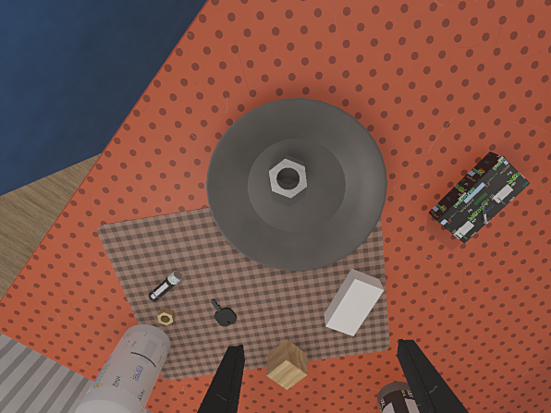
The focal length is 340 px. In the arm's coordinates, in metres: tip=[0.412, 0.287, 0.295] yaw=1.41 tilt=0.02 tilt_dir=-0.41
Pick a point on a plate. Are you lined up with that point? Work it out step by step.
Plate: at (317, 210)
Where the gripper would land: (300, 175)
Gap right in the picture: about 0.019 m
Gap up in the picture: about -0.048 m
Picture right, in the arm's axes = (cos(yaw), sin(yaw)) = (cos(1.41), sin(1.41)) = (0.160, 0.987)
Picture up, in the arm's axes = (-sin(yaw), cos(yaw)) = (-0.987, 0.160)
Move = gap right * picture right + gap up * picture up = 0.019 * (0.160, 0.987) + (-0.048) * (-0.987, 0.160) = (0.050, 0.011) m
Goal = tip + move = (0.412, 0.287) + (0.050, 0.011) = (0.462, 0.298) m
Length of the move = sqrt(0.050^2 + 0.011^2) = 0.051 m
Lined up (within 0.02 m)? 0.051 >= 0.02, so no
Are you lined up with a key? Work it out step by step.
Key: at (224, 315)
Where the gripper would land: (300, 175)
Gap right in the picture: about -0.108 m
Gap up in the picture: about -0.198 m
Picture right, in the arm's axes = (cos(yaw), sin(yaw)) = (cos(1.41), sin(1.41)) = (0.160, 0.987)
Picture up, in the arm's axes = (-sin(yaw), cos(yaw)) = (-0.987, 0.160)
Move = gap right * picture right + gap up * picture up = -0.108 * (0.160, 0.987) + (-0.198) * (-0.987, 0.160) = (0.178, -0.138) m
Goal = tip + move = (0.412, 0.287) + (0.178, -0.138) = (0.590, 0.149) m
Length of the move = sqrt(0.178^2 + (-0.138)^2) = 0.225 m
Lined up (within 0.02 m)? 0.225 >= 0.02, so no
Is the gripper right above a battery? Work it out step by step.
Battery: at (165, 285)
Where the gripper would land: (300, 175)
Gap right in the picture: about -0.175 m
Gap up in the picture: about -0.141 m
Picture right, in the arm's axes = (cos(yaw), sin(yaw)) = (cos(1.41), sin(1.41)) = (0.160, 0.987)
Picture up, in the arm's axes = (-sin(yaw), cos(yaw)) = (-0.987, 0.160)
Move = gap right * picture right + gap up * picture up = -0.175 * (0.160, 0.987) + (-0.141) * (-0.987, 0.160) = (0.111, -0.195) m
Goal = tip + move = (0.412, 0.287) + (0.111, -0.195) = (0.523, 0.092) m
Length of the move = sqrt(0.111^2 + (-0.195)^2) = 0.224 m
Lined up (within 0.02 m)? 0.224 >= 0.02, so no
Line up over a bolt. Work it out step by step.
Bolt: at (484, 213)
Where the gripper would land: (300, 175)
Gap right in the picture: about 0.204 m
Gap up in the picture: about -0.049 m
Picture right, in the arm's axes = (cos(yaw), sin(yaw)) = (cos(1.41), sin(1.41)) = (0.160, 0.987)
Picture up, in the arm's axes = (-sin(yaw), cos(yaw)) = (-0.987, 0.160)
Move = gap right * picture right + gap up * picture up = 0.204 * (0.160, 0.987) + (-0.049) * (-0.987, 0.160) = (0.081, 0.194) m
Goal = tip + move = (0.412, 0.287) + (0.081, 0.194) = (0.493, 0.481) m
Length of the move = sqrt(0.081^2 + 0.194^2) = 0.210 m
Lined up already (within 0.02 m)? 0.210 >= 0.02, so no
